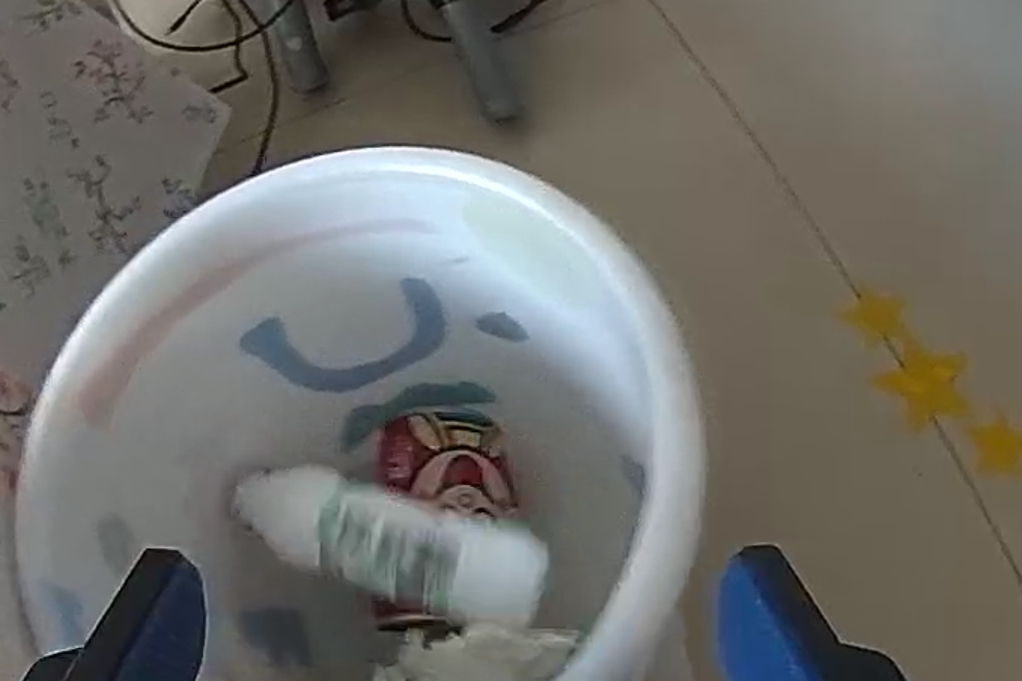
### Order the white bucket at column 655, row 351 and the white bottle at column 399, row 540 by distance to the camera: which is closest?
The white bucket is in front.

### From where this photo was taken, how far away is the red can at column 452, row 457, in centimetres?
The depth is 36.9 cm.

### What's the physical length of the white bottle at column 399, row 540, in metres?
0.115 m or so.

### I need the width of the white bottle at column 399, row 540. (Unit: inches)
About 1.4 in across.

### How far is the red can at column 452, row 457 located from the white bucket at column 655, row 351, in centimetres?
Approximately 16.6 cm.

